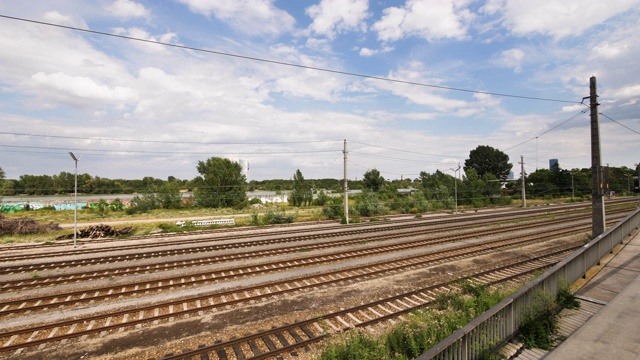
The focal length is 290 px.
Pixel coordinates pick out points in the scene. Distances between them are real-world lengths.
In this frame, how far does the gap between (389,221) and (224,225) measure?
1805 cm

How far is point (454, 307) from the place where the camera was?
861cm

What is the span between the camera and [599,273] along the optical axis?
411 inches

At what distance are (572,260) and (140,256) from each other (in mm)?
20060

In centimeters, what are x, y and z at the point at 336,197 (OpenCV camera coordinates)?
(366, 388, 6519)

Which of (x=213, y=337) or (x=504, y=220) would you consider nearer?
(x=213, y=337)

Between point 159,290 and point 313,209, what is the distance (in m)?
40.2

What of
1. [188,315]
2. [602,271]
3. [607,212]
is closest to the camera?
[188,315]

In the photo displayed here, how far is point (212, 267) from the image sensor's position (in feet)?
46.5

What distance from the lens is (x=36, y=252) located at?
19.4 metres

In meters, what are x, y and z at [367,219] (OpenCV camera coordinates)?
(5.82, 4.84, 36.00)

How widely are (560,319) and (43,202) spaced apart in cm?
9676

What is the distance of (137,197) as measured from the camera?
5406cm

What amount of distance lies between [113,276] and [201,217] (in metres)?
31.1

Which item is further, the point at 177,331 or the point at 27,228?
the point at 27,228

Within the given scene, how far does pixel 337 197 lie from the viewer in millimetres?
64562

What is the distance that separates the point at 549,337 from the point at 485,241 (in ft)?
45.8

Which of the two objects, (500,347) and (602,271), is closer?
(500,347)

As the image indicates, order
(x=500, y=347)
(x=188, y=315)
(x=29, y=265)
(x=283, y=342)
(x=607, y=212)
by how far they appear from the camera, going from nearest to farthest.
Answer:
(x=500, y=347) → (x=283, y=342) → (x=188, y=315) → (x=29, y=265) → (x=607, y=212)

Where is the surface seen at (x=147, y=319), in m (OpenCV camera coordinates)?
(-4.95, 4.00, 8.43)

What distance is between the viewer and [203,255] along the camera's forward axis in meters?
16.9

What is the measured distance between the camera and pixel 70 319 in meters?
8.77

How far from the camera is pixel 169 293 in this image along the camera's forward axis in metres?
10.8
